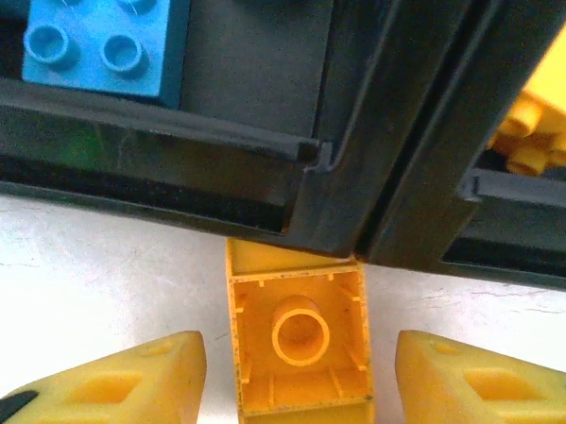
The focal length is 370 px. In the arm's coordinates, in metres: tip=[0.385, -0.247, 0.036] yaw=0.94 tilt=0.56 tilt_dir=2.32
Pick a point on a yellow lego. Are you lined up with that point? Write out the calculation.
Yellow lego: at (297, 304)
Going straight down, the gripper lands at: (300, 352)
Offset right in the picture ≈ -0.002 m
Offset up in the picture ≈ 0.012 m
Picture right, in the arm's axes = (cos(yaw), sin(yaw)) = (cos(0.94), sin(0.94)) = (0.590, 0.808)
Picture up, in the arm's axes = (-sin(yaw), cos(yaw)) = (-0.808, 0.590)
Move = offset right × picture right + offset up × picture up = -0.002 × (0.590, 0.808) + 0.012 × (-0.808, 0.590) = (-0.011, 0.005) m
New position = tip + move = (0.385, -0.247) + (-0.011, 0.005) = (0.374, -0.242) m
Distance to move = √((-0.011)² + 0.005²) = 0.012 m
Lined up (within 0.02 m)? 0.012 < 0.02, so yes
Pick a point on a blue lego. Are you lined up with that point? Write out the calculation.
Blue lego: at (106, 38)
Going straight down, the gripper lands at: (300, 352)
Offset right in the picture ≈ -0.044 m
Offset up in the picture ≈ 0.073 m
Picture right, in the arm's axes = (cos(yaw), sin(yaw)) = (cos(0.94), sin(0.94)) = (0.590, 0.808)
Picture up, in the arm's axes = (-sin(yaw), cos(yaw)) = (-0.808, 0.590)
Move = offset right × picture right + offset up × picture up = -0.044 × (0.590, 0.808) + 0.073 × (-0.808, 0.590) = (-0.085, 0.008) m
New position = tip + move = (0.385, -0.247) + (-0.085, 0.008) = (0.300, -0.239) m
Distance to move = √((-0.085)² + 0.008²) = 0.085 m
Lined up (within 0.02 m)? 0.085 ≥ 0.02, so no
